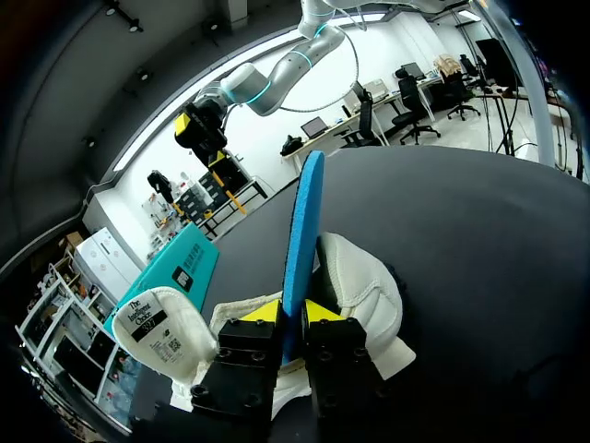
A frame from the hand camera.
Of the point at (277, 144) and the thin blue insole at pixel (303, 217), the lower depth value goes to the thin blue insole at pixel (303, 217).
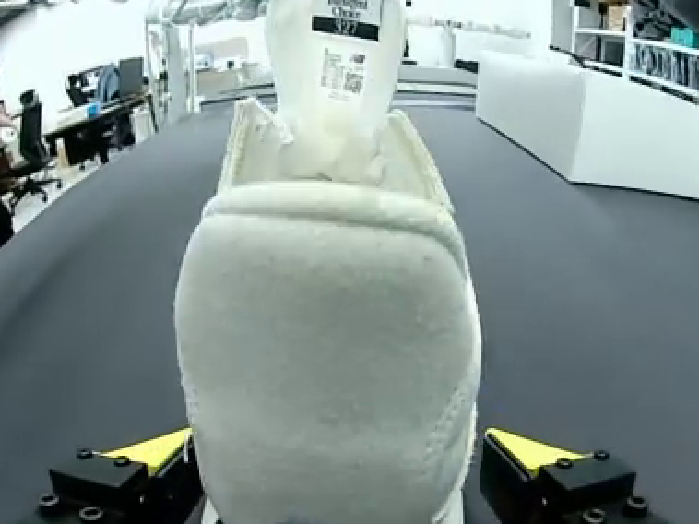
Of the point at (602, 205) and the shoe at pixel (327, 340), the lower depth value goes to the shoe at pixel (327, 340).
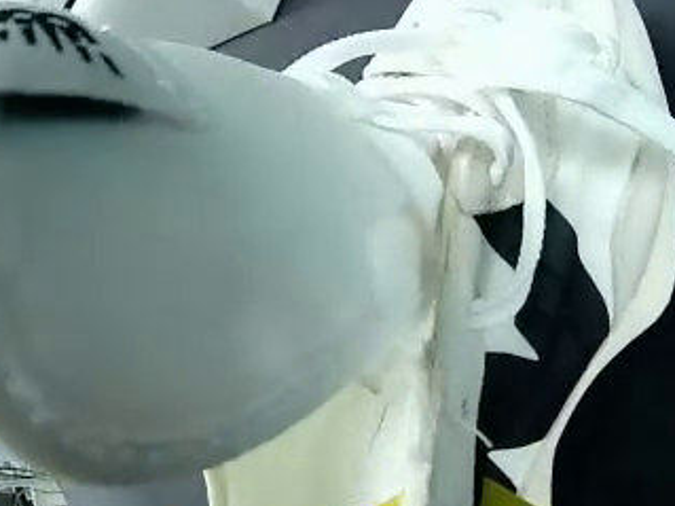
Of the point at (574, 437) and the point at (142, 9), the lower depth value goes to the point at (574, 437).
